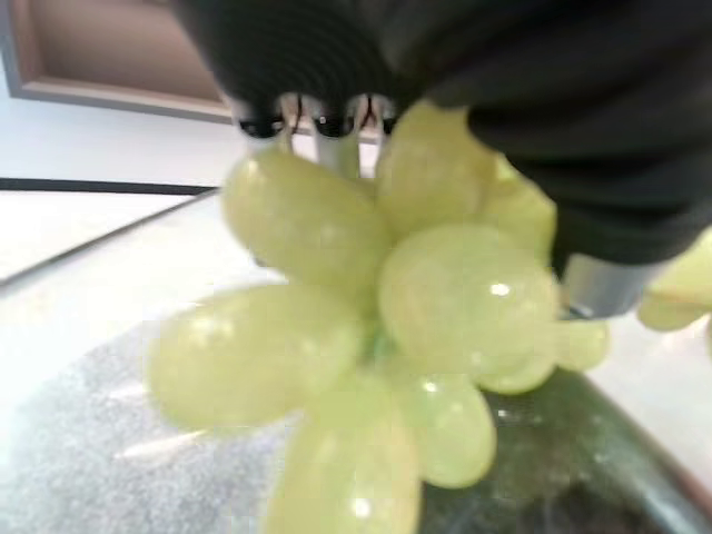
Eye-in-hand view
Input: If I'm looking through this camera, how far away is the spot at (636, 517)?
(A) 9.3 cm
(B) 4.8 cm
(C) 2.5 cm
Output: (A) 9.3 cm
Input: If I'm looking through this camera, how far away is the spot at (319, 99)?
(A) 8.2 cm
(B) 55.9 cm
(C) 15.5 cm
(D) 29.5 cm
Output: (A) 8.2 cm
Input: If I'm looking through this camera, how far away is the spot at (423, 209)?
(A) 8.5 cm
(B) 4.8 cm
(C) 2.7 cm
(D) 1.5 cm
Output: (A) 8.5 cm
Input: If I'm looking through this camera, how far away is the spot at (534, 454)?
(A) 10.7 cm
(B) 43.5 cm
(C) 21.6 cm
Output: (A) 10.7 cm
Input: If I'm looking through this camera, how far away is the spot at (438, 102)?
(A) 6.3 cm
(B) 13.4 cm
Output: (A) 6.3 cm
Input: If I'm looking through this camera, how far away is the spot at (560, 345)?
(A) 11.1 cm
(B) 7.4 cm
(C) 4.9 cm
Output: (A) 11.1 cm
